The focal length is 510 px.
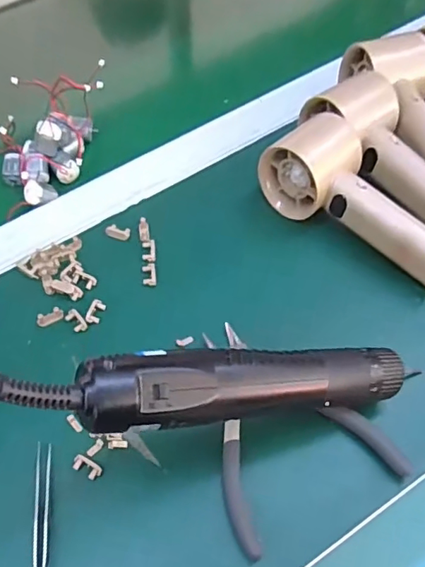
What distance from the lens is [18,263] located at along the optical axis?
0.400 meters

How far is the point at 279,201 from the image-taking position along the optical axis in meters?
0.427

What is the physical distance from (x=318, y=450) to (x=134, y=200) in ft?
0.823

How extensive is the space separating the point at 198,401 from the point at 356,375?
0.343 ft

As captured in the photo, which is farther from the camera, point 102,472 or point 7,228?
point 7,228

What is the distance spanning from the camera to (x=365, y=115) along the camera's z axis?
0.434 m

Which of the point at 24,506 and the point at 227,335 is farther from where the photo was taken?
the point at 227,335

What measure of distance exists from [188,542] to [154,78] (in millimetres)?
1168

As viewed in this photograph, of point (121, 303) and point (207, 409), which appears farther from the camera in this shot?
point (121, 303)

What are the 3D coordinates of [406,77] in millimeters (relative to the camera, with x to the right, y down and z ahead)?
(154, -156, 467)

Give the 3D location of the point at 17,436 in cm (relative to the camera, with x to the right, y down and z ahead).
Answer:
(-12.6, 9.9, 31.0)

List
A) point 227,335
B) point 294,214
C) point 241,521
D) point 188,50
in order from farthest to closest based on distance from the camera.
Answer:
point 188,50, point 294,214, point 227,335, point 241,521

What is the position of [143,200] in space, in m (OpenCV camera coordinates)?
(-0.057, -0.062, 0.442)

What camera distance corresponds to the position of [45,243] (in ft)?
1.341

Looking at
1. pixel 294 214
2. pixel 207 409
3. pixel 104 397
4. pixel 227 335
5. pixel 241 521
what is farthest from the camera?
pixel 294 214

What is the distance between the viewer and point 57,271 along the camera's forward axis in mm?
393

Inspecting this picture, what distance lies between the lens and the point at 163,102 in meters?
1.294

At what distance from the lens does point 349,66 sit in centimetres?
48.8

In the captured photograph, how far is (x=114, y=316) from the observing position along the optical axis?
37.4cm

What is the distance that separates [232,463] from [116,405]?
0.111 m

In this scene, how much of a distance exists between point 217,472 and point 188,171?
0.263 meters

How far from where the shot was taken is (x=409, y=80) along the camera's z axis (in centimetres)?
46.5

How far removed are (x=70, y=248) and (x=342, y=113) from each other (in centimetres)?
22.8
